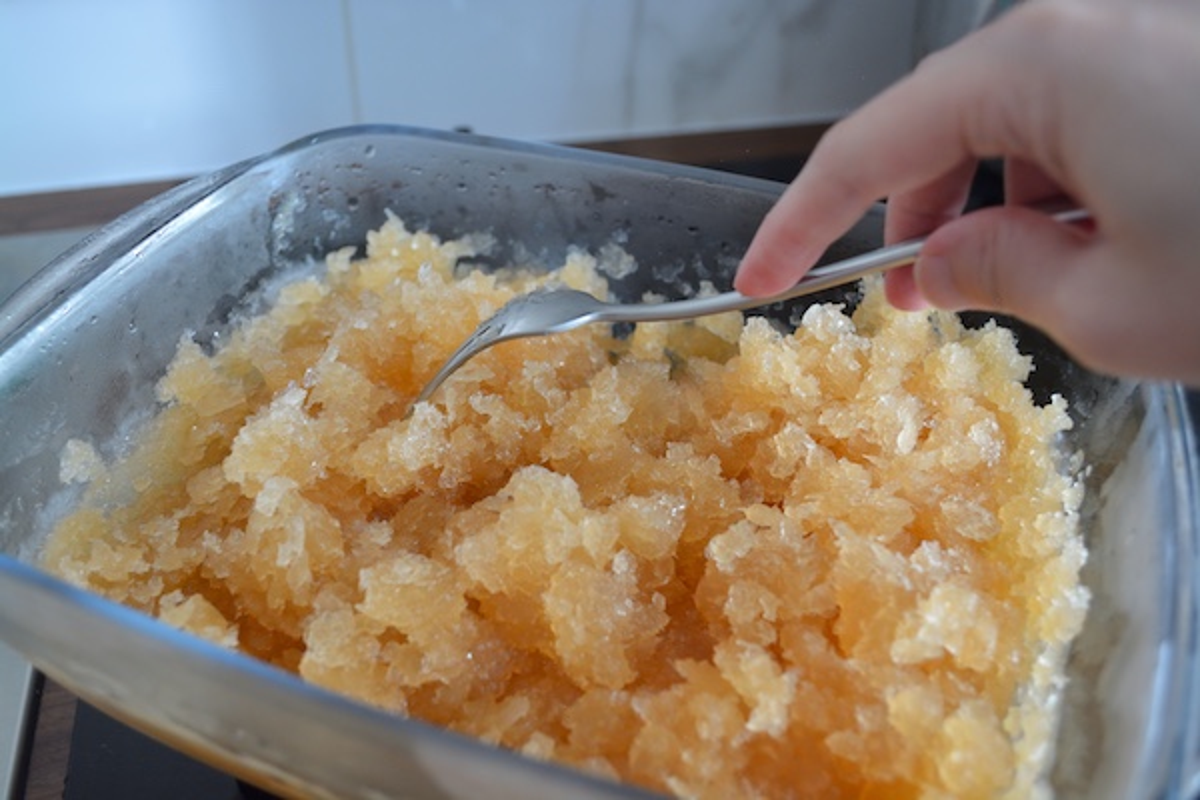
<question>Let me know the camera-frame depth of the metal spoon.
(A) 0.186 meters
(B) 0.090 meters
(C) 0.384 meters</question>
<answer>C</answer>
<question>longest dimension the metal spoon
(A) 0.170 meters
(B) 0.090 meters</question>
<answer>A</answer>
